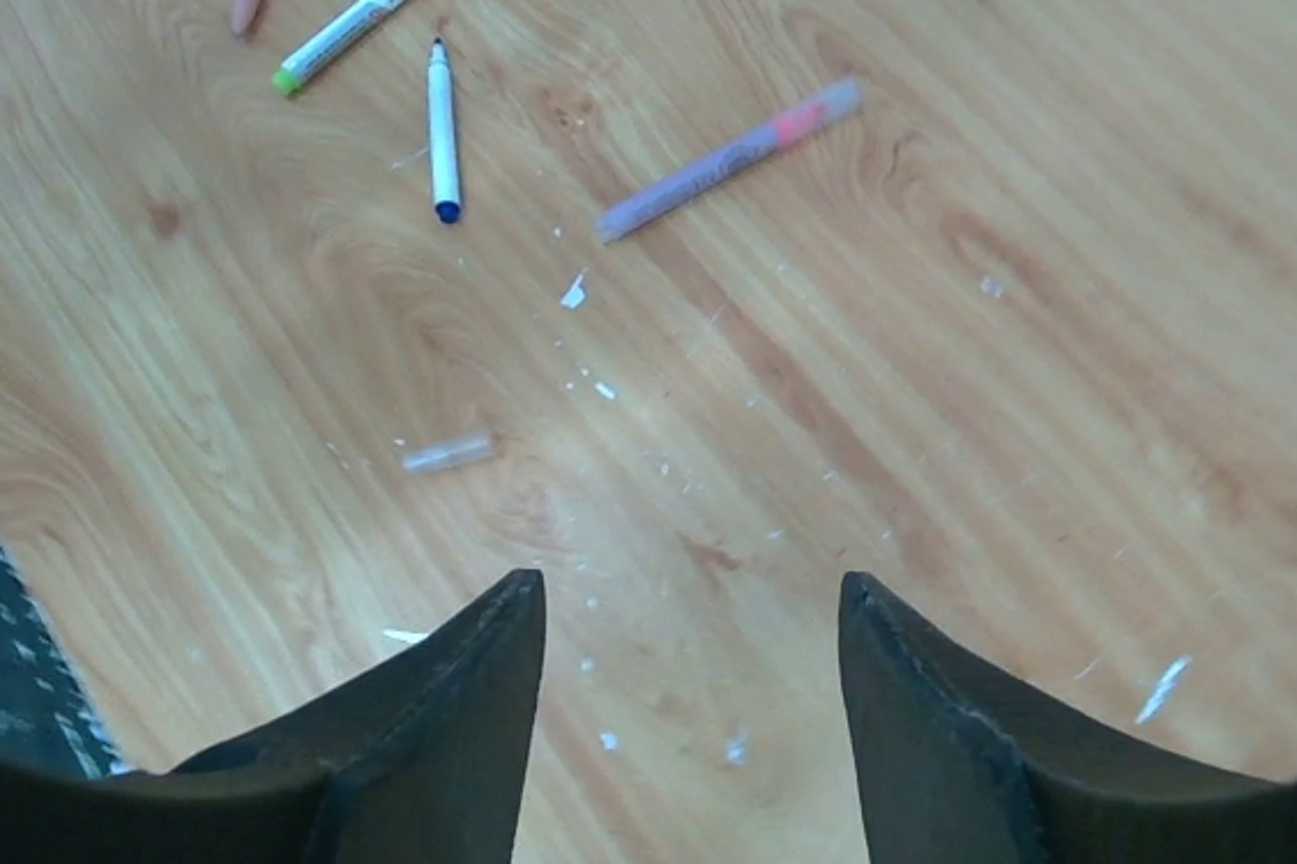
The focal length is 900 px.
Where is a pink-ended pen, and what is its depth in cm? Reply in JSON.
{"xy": [839, 97], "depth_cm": 36.0}
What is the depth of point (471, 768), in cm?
10.4
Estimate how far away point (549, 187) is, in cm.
36.0
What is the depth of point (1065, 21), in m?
0.373
